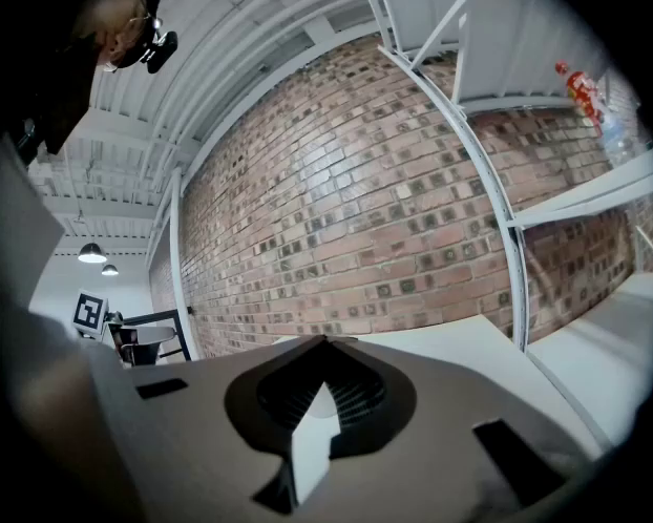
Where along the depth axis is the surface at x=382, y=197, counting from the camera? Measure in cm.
Approximately 50.2 cm
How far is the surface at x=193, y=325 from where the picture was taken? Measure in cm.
Approximately 139.8 cm
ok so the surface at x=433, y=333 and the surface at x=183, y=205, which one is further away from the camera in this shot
The surface at x=183, y=205
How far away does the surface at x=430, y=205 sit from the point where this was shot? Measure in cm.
Approximately 43.4 cm
